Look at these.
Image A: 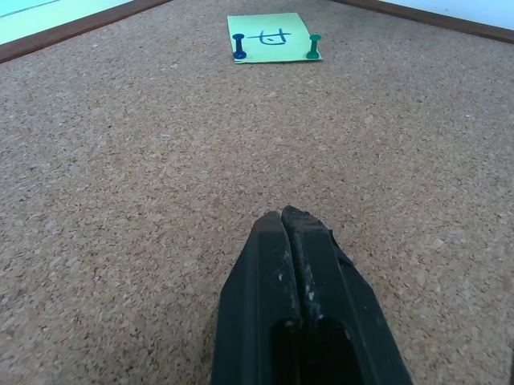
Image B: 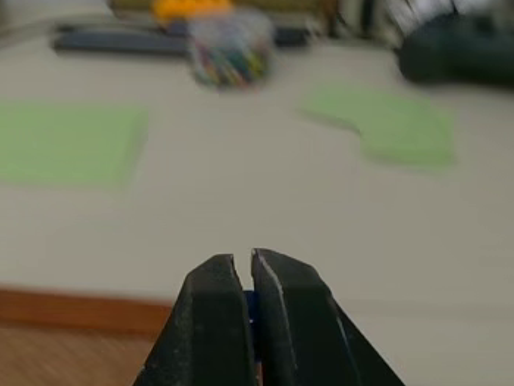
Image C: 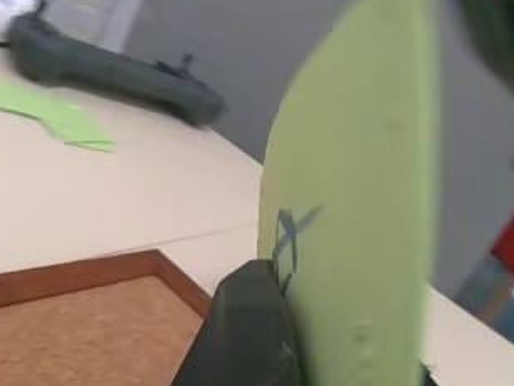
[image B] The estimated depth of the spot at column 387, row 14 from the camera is 534 millimetres.
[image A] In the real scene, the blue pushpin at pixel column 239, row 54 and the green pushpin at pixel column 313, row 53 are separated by 44 millimetres, point to point.
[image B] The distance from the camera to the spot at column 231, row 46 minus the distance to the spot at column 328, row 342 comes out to 344 millimetres.
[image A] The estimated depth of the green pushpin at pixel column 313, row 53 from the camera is 188 millimetres.
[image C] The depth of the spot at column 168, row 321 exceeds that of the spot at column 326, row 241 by 242 millimetres.
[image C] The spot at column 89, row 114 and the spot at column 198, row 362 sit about 543 millimetres from each other.
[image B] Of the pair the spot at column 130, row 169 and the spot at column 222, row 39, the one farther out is the spot at column 222, row 39.
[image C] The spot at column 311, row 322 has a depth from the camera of 71 millimetres.
